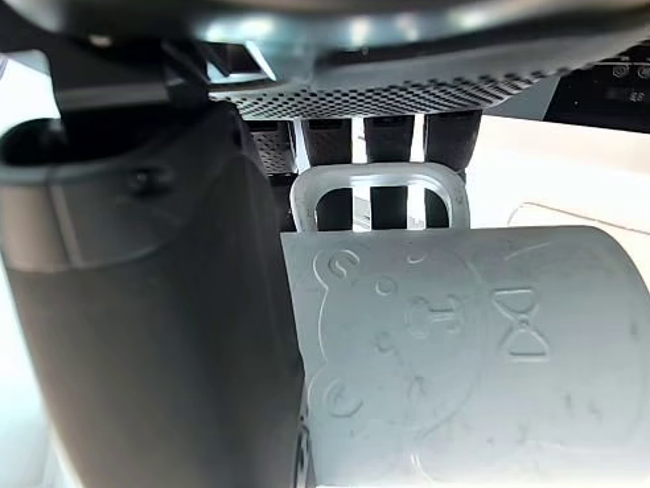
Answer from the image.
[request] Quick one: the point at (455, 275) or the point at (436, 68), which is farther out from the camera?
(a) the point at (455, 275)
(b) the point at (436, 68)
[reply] a
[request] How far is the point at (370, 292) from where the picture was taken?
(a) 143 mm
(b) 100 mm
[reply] b
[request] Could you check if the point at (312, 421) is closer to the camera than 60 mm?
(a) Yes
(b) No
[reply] b
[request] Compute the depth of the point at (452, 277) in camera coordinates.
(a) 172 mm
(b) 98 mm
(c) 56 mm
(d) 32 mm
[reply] b
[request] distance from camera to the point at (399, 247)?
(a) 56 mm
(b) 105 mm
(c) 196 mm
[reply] b
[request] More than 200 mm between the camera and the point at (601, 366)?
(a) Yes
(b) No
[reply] b
